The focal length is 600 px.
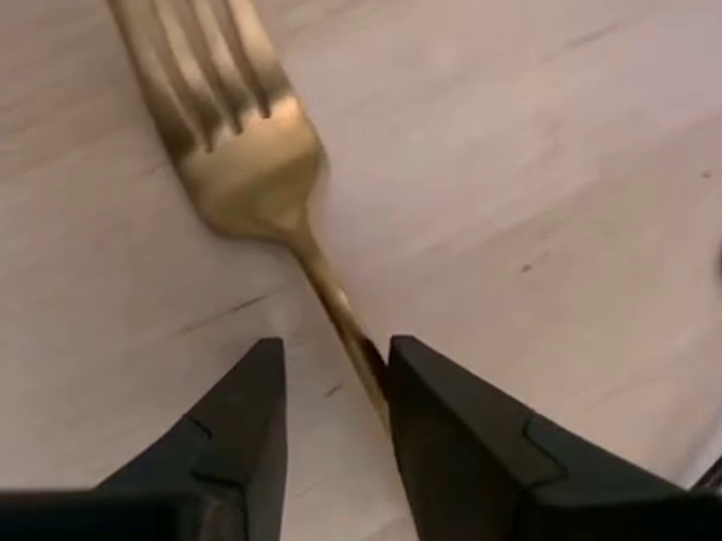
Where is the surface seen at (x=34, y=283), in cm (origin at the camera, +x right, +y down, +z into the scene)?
(-5.2, 0.2, 8.8)

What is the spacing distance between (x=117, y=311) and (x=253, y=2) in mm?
55

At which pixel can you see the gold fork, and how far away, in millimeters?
[235, 135], 94 millimeters

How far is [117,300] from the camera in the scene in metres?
0.09

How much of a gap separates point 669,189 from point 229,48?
9.7cm

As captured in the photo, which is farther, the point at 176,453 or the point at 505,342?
the point at 505,342

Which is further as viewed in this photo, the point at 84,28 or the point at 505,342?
the point at 505,342

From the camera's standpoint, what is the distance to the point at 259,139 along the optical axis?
9.6 centimetres

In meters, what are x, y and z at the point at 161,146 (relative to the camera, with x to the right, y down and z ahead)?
(-0.032, -0.020, 0.092)

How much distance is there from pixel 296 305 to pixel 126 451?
39 millimetres

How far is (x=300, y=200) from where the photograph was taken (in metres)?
0.10

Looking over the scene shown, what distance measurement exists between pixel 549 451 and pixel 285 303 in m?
0.05

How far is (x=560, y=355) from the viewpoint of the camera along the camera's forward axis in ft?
0.44

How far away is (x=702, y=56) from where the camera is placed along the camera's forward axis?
13.3 cm

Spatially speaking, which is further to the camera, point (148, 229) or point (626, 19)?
point (626, 19)

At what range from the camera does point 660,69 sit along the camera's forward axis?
0.13 metres

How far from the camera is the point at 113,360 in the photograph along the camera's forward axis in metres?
0.10

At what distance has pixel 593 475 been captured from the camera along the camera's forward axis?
0.06m
